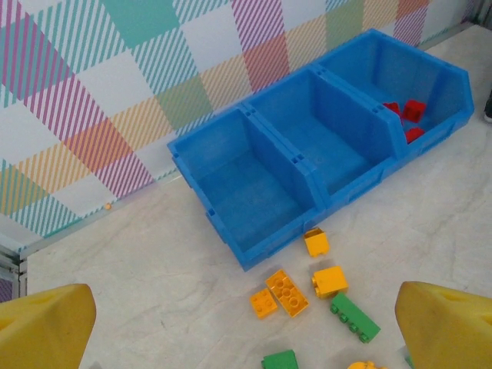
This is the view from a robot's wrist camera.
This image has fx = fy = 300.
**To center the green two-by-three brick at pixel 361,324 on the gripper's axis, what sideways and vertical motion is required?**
Move the gripper 0.151 m right and 0.251 m down.

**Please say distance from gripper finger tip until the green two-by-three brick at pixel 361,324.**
The gap is 0.351 m.

